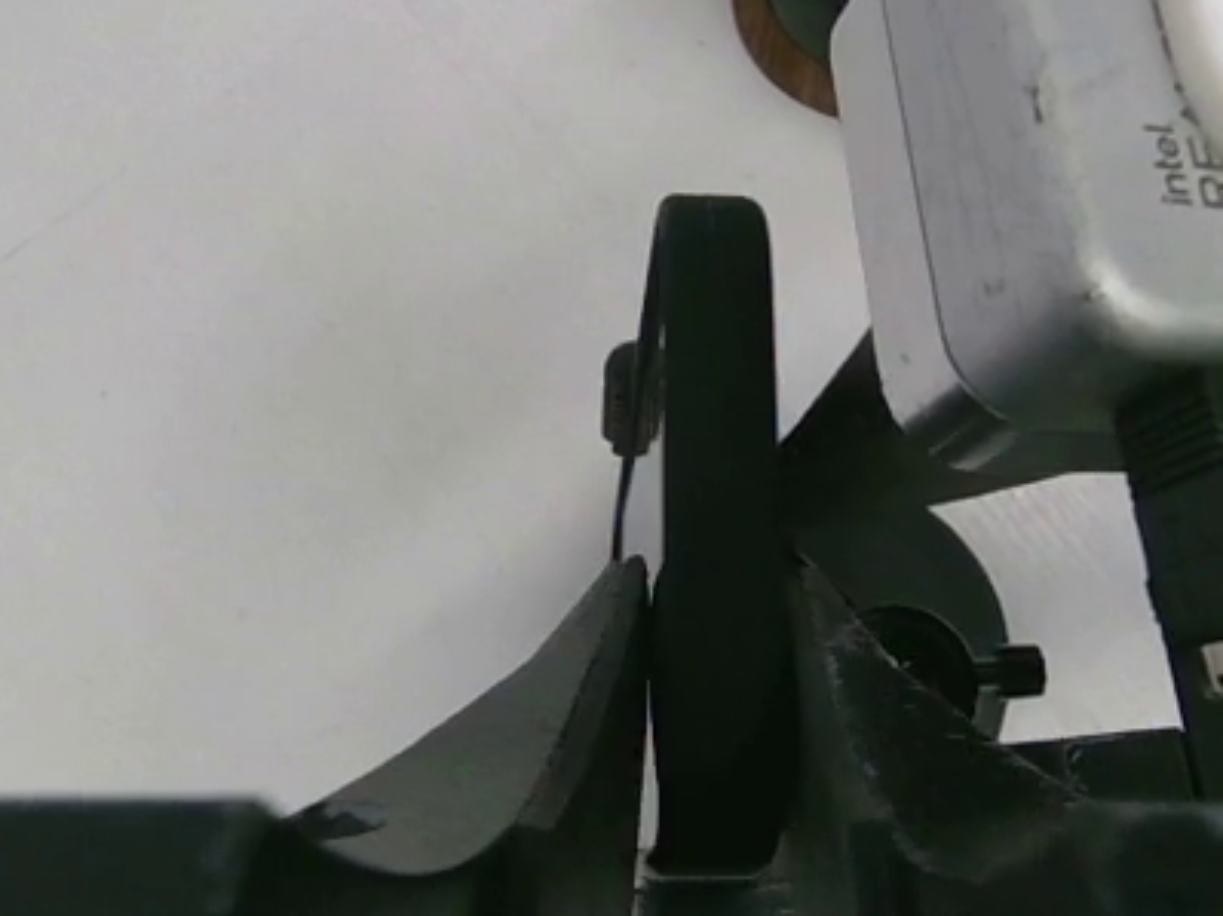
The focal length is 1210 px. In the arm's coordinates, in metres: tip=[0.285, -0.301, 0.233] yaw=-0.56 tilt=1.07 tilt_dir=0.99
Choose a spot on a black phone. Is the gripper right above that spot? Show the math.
Black phone: at (715, 436)
Where the gripper would land: (713, 592)
Offset right in the image ≈ 0.000 m
Offset up in the image ≈ 0.017 m
Image right, in the arm's axes = (cos(yaw), sin(yaw)) = (cos(-0.56), sin(-0.56)) = (0.847, -0.531)
Image up, in the arm's axes = (-sin(yaw), cos(yaw)) = (0.531, 0.847)
Move = offset right * image right + offset up * image up = 0.000 * (0.847, -0.531) + 0.017 * (0.531, 0.847) = (0.009, 0.014) m
Goal = tip + move = (0.285, -0.301) + (0.009, 0.014) = (0.294, -0.287) m
Distance to move = sqrt(0.009^2 + 0.014^2) = 0.017 m
Lined up (within 0.02 m)? 0.017 < 0.02, so yes
